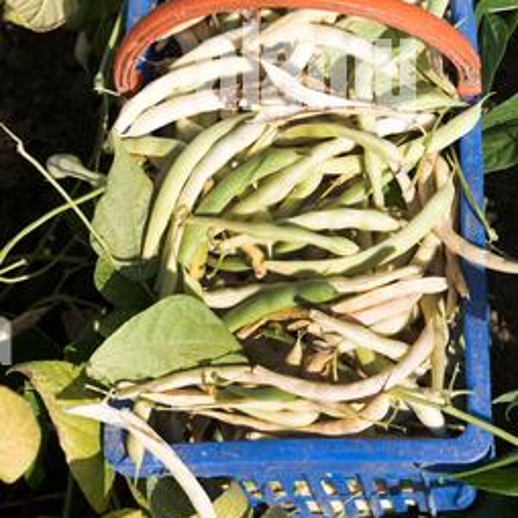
Question: Where along the depth axis is the green bean plant leaf at 164,341, counting from the camera? I need it in metres. Round it.
Answer: 1.4 m

